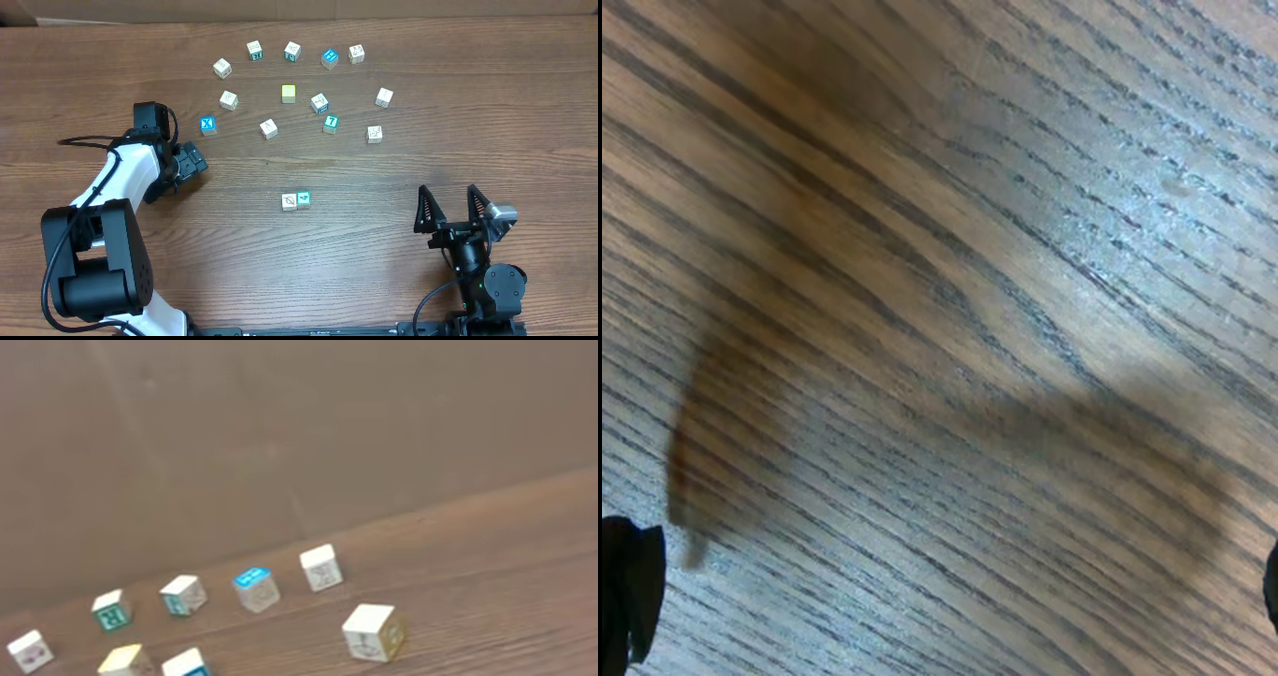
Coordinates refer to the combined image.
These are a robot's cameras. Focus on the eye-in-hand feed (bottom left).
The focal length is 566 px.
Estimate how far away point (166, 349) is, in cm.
58.7
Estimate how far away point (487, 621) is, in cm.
41.2
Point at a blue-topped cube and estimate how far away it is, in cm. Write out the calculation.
Location: (256, 588)
Edges: (249, 570), (265, 609)
Apparent size = sqrt((265 - 249)^2 + (609 - 570)^2) = 42 px
True size ≈ 4.0 cm
Distance = focal length * true size / apparent size = 566 * 4.0 / 42 = 53.9 cm
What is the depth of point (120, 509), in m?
0.686
